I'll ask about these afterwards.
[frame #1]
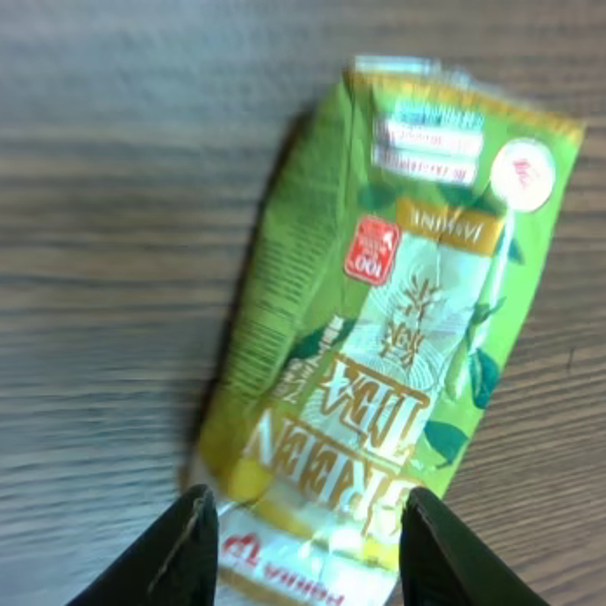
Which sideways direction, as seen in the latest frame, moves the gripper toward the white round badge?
Right.

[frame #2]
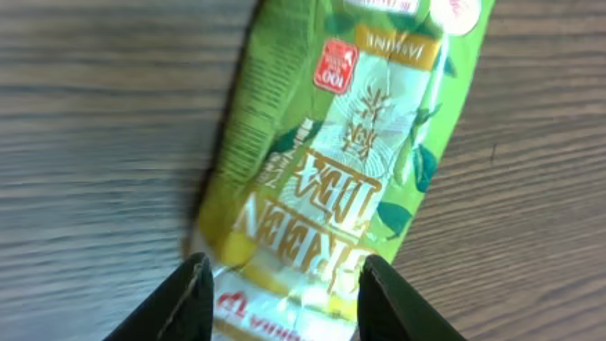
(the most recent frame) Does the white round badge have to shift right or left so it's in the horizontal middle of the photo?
Left.

